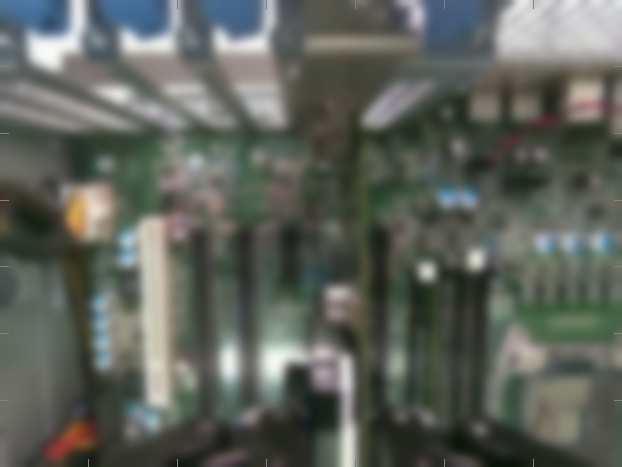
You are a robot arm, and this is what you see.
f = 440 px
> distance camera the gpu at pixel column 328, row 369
approx. 120 mm
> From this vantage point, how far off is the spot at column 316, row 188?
approx. 206 mm
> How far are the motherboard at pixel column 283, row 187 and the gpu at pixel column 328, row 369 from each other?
approx. 105 mm
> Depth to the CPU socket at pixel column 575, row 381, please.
approx. 214 mm
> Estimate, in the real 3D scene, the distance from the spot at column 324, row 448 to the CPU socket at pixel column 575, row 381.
approx. 160 mm
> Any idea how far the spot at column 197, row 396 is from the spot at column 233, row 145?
approx. 120 mm
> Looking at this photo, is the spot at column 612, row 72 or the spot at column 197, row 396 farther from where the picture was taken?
the spot at column 197, row 396
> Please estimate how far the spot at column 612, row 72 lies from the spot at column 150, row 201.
approx. 201 mm
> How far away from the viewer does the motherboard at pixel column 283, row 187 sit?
approx. 205 mm
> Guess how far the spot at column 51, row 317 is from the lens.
approx. 187 mm
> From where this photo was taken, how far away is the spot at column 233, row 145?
approx. 203 mm
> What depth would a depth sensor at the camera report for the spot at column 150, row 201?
approx. 204 mm
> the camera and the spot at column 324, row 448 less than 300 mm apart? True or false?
true
